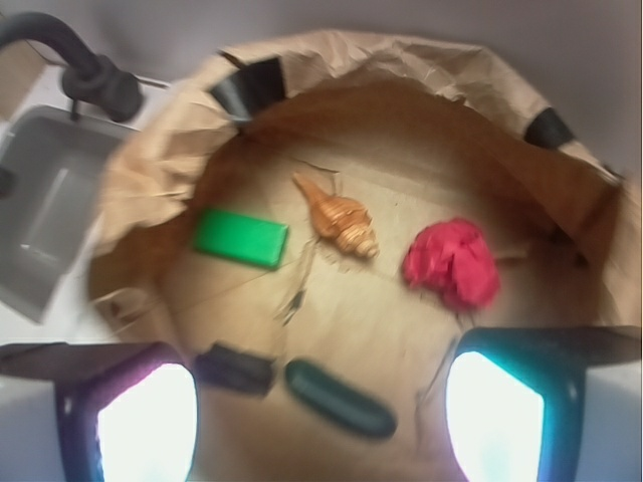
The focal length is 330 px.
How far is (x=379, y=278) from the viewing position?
0.730 ft

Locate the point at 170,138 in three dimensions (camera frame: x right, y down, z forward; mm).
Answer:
(-61, -49, 147)

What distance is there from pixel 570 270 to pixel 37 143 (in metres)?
0.499

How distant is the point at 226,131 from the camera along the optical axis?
0.156 metres

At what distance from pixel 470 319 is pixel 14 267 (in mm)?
432

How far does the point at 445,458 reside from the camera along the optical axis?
0.191 meters

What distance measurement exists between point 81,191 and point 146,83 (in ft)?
0.435

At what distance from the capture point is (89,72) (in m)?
0.265

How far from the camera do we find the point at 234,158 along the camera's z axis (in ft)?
0.812

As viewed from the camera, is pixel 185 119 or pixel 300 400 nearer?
pixel 185 119

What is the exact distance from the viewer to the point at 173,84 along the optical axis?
0.306 meters

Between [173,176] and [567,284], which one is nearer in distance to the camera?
[173,176]

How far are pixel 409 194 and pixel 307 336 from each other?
0.396ft

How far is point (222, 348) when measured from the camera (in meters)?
0.216

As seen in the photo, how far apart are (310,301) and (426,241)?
8.3 centimetres

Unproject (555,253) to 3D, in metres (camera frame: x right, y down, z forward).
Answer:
(0.160, 0.005, 0.204)

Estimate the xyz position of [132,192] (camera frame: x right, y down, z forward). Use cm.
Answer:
(-7.7, -2.4, 14.4)

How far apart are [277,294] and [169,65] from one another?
0.745 ft

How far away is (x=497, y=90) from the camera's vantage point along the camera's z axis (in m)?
0.156

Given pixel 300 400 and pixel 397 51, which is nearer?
pixel 397 51

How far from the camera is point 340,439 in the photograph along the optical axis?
199mm
